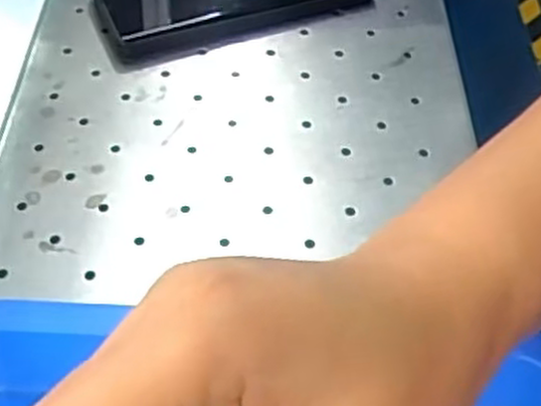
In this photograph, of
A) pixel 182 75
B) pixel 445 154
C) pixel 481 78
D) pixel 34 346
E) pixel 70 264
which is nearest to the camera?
pixel 34 346

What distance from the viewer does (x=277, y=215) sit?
37.5 centimetres

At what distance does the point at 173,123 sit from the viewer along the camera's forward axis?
0.41 metres

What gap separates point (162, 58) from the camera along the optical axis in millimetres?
454

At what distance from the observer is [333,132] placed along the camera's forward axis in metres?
0.41

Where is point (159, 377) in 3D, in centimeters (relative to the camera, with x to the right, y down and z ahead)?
(-2.0, 3.1, 14.2)

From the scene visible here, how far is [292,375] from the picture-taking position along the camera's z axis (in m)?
0.15

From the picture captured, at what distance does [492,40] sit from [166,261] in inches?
54.79

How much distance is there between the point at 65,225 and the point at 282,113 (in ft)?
0.41

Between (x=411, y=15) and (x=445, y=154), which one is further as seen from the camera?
(x=411, y=15)

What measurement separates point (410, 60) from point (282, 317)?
1.049 feet

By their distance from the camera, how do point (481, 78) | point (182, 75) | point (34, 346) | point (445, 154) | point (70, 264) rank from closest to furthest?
point (34, 346) → point (70, 264) → point (445, 154) → point (182, 75) → point (481, 78)

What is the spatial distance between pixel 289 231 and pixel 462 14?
4.580ft

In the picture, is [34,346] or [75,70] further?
[75,70]

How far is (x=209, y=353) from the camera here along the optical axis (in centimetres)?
14.6

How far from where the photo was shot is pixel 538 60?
157.7cm

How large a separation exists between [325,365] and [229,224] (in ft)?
0.73

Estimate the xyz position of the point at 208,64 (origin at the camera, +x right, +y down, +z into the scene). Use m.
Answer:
(-0.036, -0.080, 0.450)

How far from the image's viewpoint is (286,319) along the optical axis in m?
0.15

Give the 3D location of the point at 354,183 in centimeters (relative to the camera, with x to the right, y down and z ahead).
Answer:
(4.1, -1.0, 38.8)

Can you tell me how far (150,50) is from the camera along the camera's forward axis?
0.45 m

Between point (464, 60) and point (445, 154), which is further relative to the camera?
point (464, 60)

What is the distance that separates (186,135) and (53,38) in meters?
0.12
